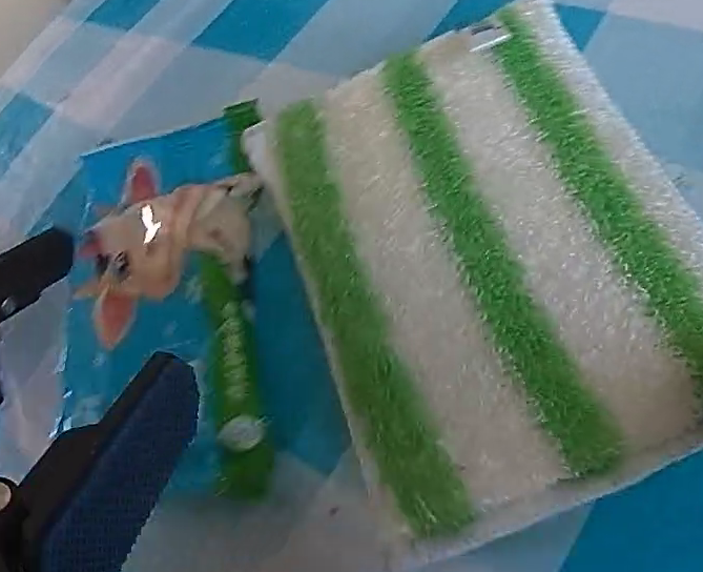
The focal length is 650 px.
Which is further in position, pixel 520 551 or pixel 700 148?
pixel 700 148

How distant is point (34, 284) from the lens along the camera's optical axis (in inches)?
7.78

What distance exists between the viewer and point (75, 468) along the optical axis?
0.282 ft

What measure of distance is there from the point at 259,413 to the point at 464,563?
0.189 feet

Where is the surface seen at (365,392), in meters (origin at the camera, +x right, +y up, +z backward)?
(0.003, -0.024, -0.143)

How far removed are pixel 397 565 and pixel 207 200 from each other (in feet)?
0.354

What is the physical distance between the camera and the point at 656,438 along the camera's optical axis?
0.114m

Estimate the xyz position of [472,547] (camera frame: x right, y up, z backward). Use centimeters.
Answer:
(2.3, -5.6, -12.9)

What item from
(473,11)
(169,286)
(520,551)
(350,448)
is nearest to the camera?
(520,551)

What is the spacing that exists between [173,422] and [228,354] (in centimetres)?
4.6

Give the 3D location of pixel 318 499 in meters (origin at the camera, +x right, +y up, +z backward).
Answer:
(-0.009, -0.051, -0.150)

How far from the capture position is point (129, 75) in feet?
0.911

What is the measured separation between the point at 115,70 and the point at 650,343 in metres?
0.266

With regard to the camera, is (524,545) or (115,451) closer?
(115,451)

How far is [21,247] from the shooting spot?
0.648 ft

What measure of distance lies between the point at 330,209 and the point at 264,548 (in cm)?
8.7

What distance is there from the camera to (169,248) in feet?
0.589

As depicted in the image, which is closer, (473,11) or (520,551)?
(520,551)

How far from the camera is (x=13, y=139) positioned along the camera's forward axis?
29.4 cm

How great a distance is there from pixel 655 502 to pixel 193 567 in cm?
11.1

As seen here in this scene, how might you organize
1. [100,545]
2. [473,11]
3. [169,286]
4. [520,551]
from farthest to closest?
1. [473,11]
2. [169,286]
3. [520,551]
4. [100,545]

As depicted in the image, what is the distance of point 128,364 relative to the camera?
17.2cm

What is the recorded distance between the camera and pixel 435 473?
0.426 ft
